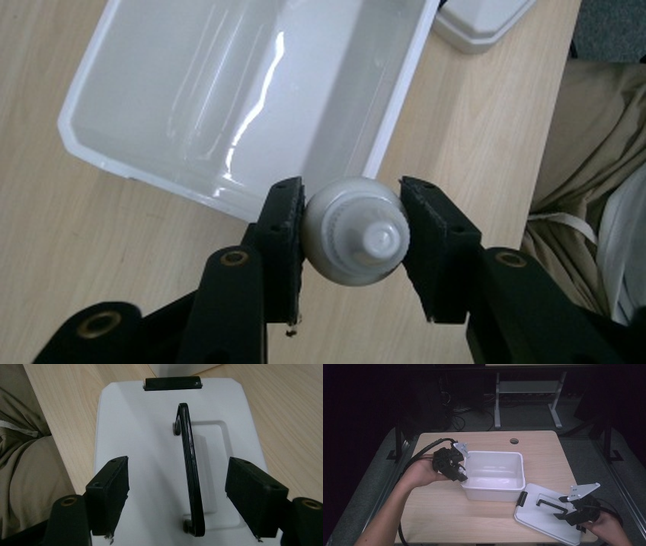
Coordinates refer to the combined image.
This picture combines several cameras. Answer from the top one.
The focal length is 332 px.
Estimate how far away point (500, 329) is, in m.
0.058
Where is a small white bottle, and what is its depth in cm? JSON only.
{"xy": [355, 240], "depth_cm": 8.0}
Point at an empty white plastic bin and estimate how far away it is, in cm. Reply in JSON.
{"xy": [229, 97], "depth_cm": 31.5}
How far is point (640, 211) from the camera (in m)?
0.350
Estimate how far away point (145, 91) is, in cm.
24.3
